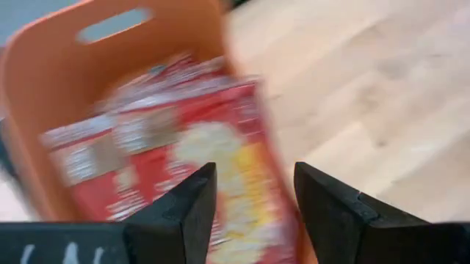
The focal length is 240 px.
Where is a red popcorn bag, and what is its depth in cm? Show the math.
Pixel: (103, 182)
Edges: (66, 184), (123, 156)
Size in pixels = sqrt((123 - 66)^2 + (184 - 156)^2) = 64 px
Physical size: about 4.7 cm
Distance from the camera = focal length * physical size / size in pixels = 240 * 4.7 / 64 = 17.6 cm
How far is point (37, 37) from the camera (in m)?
0.19
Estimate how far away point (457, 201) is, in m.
0.30
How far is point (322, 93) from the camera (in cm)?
30.7
